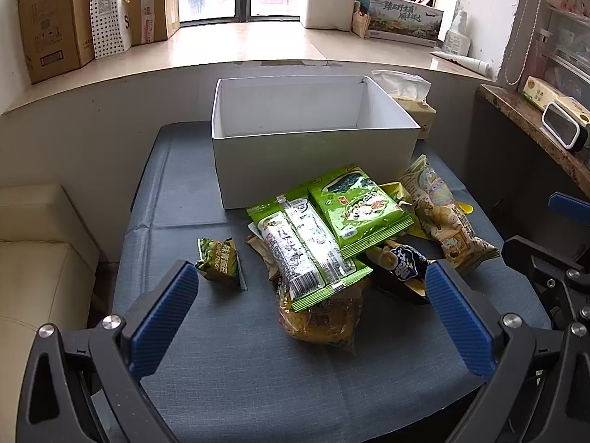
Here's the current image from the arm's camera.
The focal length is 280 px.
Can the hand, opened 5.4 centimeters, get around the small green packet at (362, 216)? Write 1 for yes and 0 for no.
0
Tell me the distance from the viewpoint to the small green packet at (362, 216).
27.8 centimeters
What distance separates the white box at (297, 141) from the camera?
33.7 centimeters
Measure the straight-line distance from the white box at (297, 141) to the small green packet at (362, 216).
12.5 centimeters
